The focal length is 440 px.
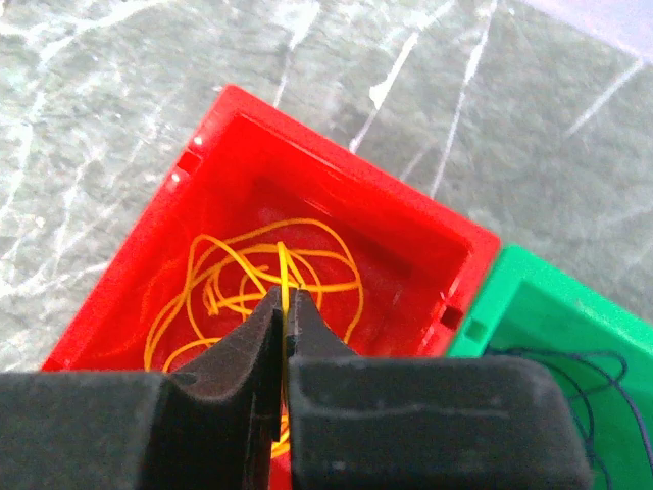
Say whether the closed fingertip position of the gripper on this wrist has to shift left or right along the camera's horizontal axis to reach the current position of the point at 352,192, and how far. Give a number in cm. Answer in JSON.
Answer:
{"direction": "right", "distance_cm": 2.3}

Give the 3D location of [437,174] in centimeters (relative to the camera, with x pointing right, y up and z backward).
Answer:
(6.1, 3.9, -24.8)

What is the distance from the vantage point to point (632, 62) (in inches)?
10.30

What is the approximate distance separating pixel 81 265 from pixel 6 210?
0.174 ft

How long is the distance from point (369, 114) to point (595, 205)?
5.32 inches

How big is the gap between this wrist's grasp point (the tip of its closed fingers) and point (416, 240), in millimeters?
68

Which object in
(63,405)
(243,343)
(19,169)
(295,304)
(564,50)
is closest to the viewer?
(63,405)

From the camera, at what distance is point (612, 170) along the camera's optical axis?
9.98 inches

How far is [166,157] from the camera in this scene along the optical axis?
0.24m

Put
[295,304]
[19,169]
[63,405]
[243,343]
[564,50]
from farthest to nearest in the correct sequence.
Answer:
[564,50]
[19,169]
[295,304]
[243,343]
[63,405]

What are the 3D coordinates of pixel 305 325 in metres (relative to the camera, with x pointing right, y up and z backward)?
(-0.005, -0.019, -0.107)

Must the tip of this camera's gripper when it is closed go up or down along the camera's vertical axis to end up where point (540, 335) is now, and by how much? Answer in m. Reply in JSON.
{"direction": "down", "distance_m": 0.022}

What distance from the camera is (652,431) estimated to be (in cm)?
20.1

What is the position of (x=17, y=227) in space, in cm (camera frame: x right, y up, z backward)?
(-16.9, 1.0, -23.4)

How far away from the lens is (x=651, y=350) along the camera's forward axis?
0.534 feet

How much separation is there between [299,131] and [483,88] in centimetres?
14.1

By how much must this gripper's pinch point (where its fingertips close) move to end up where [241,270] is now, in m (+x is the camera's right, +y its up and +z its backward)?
(-0.033, 0.005, -0.085)

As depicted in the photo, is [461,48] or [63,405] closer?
[63,405]

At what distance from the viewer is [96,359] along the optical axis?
0.17 meters

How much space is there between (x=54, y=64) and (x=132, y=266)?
16.6cm

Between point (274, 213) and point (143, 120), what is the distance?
0.09 meters

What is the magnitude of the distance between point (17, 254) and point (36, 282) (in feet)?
0.06

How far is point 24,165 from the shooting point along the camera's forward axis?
0.24 m

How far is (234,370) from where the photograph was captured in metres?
0.08

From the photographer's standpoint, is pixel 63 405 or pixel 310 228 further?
pixel 310 228

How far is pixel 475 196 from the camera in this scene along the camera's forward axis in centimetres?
24.8
